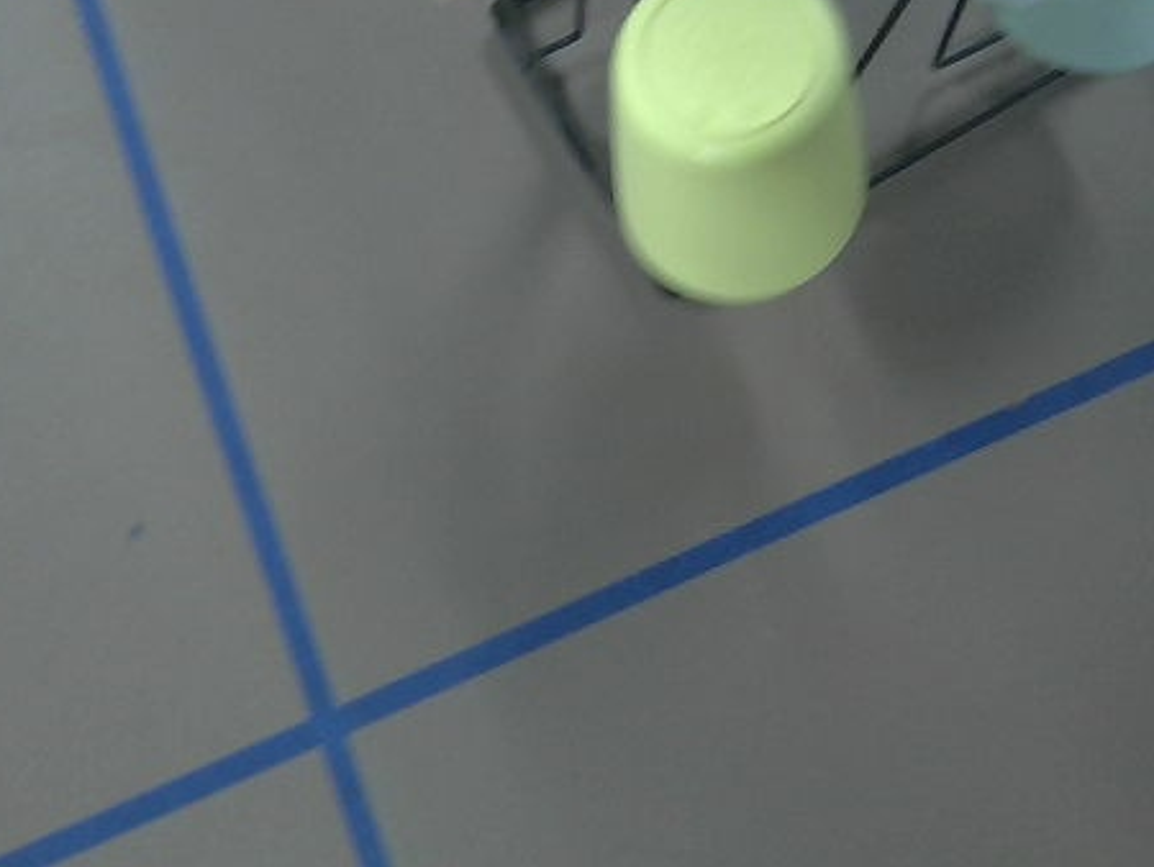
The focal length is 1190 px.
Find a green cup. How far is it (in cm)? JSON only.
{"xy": [742, 170], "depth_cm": 29.0}
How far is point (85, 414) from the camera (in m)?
0.449
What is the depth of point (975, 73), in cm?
45.2
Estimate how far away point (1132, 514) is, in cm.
42.4
